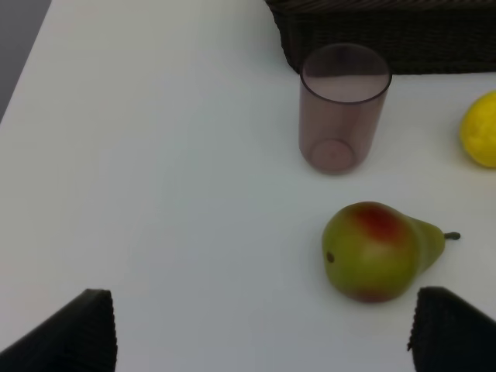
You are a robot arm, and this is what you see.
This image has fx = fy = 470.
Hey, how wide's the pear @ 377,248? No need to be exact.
roughly 6 centimeters
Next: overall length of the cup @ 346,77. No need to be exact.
roughly 10 centimeters
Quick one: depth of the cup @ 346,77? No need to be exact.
roughly 34 centimeters
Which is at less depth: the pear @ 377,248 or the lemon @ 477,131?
the pear
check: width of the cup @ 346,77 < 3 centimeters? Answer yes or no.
no
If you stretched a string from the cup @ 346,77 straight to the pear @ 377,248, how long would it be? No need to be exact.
roughly 13 centimeters
